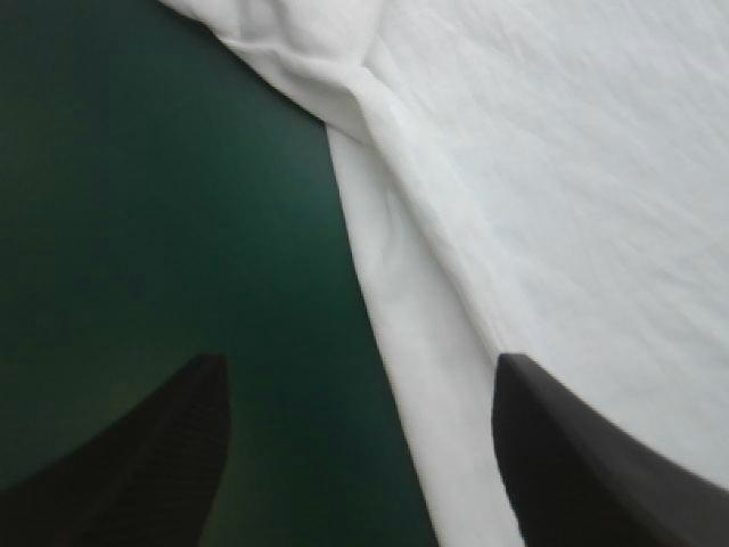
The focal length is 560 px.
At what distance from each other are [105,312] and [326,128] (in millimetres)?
112

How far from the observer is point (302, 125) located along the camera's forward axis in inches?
8.63

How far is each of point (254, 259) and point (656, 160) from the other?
157mm

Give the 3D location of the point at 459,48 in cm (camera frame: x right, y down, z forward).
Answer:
(3.7, -7.4, 21.3)

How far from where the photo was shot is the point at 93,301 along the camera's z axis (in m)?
0.221

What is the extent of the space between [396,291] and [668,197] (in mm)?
108

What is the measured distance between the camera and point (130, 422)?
88 millimetres

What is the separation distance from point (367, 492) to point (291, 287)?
0.273 ft

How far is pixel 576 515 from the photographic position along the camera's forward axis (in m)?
0.080

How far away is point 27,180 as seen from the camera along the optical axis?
223 millimetres

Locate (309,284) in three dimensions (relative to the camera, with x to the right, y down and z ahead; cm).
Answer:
(-2.0, 1.5, 21.7)

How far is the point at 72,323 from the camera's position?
0.221 meters

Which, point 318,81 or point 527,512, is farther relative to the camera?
point 318,81

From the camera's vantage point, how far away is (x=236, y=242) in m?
0.218

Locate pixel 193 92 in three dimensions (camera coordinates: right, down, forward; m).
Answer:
(-0.065, -0.060, 0.221)

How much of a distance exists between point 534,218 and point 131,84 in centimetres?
16.4

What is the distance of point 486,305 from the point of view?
21.1 cm

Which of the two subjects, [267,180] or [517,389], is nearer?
[517,389]

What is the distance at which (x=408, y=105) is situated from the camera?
21.2 cm

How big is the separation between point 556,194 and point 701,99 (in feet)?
0.212

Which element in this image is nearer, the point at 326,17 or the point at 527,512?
the point at 527,512
